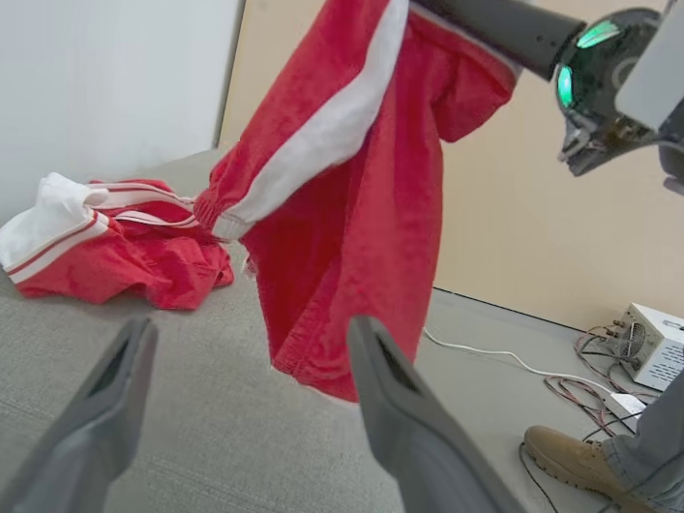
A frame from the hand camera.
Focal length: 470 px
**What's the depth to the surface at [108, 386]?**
Approximately 8 cm.

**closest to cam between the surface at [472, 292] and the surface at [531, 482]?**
The surface at [531, 482] is closer to the camera.

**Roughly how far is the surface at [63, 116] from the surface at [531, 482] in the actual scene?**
Straight line: 108 cm.

